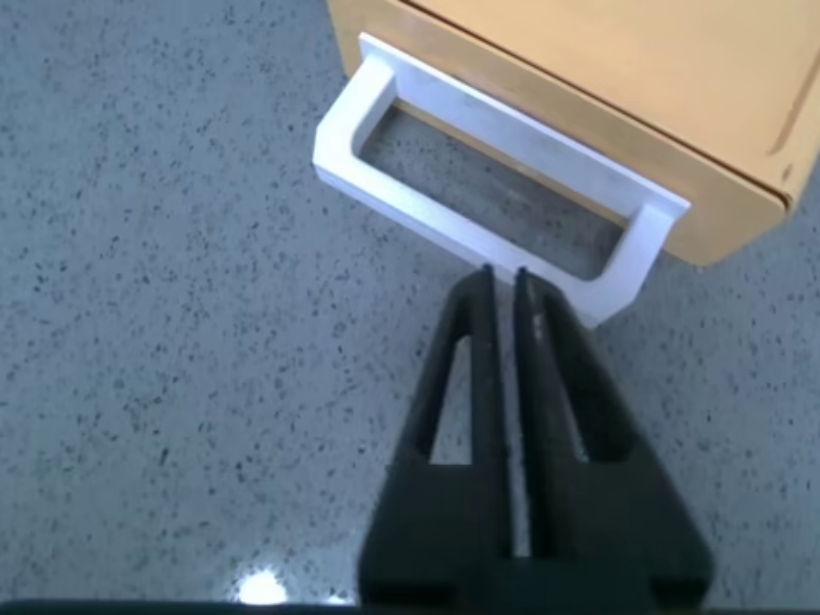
**Check whether the width of the white handle is under 90 millimeters.**
Yes.

**What is the real-world size of the white handle at its longest? Tell me briefly.**
About 145 millimeters.

**Report the depth value at the white handle. Tell me briefly.**
About 236 millimeters from the camera.

